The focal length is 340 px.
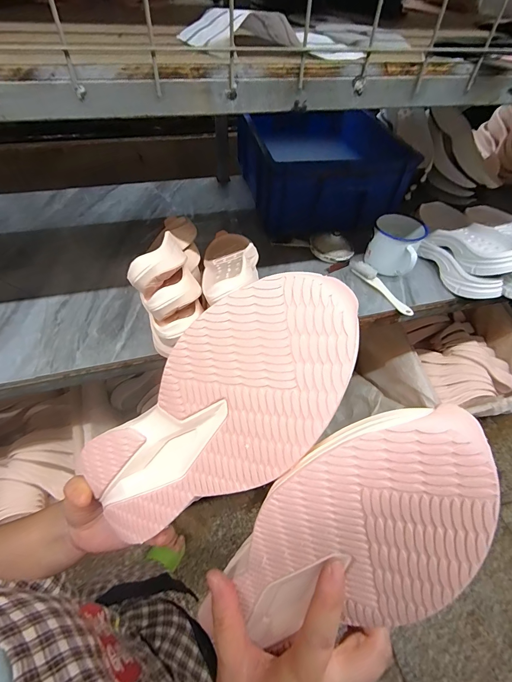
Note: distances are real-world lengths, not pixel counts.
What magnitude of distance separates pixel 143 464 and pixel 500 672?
4.749 ft

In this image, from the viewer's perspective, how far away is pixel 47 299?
64.1cm

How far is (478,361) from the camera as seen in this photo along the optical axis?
1194mm

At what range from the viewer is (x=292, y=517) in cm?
18.9

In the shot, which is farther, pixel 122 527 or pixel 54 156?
pixel 54 156

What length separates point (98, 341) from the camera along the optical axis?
1.921 ft

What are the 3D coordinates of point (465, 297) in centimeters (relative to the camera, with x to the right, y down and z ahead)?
(42.9, -8.8, 68.8)

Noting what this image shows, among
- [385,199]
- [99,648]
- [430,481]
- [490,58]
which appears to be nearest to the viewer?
[430,481]

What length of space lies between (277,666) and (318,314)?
204 mm

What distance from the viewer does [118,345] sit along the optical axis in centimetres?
57.7

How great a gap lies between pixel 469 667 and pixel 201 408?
1.425 metres

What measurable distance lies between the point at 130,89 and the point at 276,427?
316mm

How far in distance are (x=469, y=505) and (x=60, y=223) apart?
3.163 ft

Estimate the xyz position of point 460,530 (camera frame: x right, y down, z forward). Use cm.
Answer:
(10.1, 9.4, 16.6)

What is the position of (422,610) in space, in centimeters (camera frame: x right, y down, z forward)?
(8.7, 14.0, 17.5)

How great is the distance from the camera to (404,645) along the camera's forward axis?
104.8 cm

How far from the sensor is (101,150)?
1.487 meters

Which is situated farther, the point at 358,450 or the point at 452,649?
the point at 452,649

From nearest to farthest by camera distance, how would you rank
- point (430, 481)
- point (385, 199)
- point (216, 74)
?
point (430, 481)
point (216, 74)
point (385, 199)

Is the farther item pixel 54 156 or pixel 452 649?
pixel 54 156

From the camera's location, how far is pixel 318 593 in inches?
7.29

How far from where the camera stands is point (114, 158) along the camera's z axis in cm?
149.3

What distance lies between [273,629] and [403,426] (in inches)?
6.78
